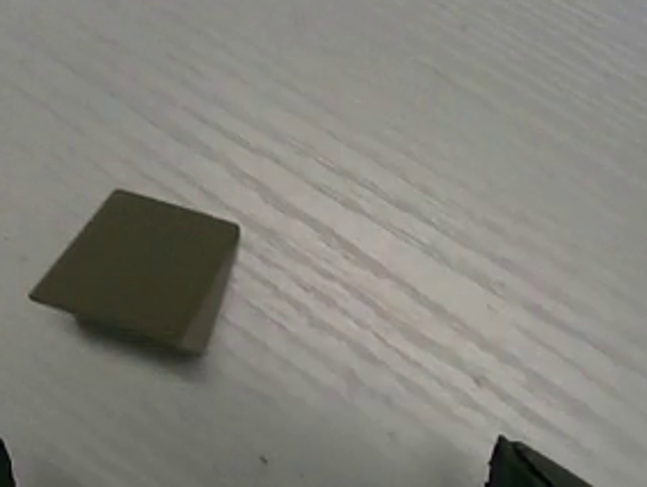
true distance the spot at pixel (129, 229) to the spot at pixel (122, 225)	0.2 centimeters
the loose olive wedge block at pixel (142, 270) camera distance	17.0 centimeters
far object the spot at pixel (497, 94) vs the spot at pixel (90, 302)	the spot at pixel (497, 94)
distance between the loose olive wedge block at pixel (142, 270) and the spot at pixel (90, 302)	1.3 centimeters
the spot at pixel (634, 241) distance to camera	18.6 centimeters
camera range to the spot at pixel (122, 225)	18.0 centimeters
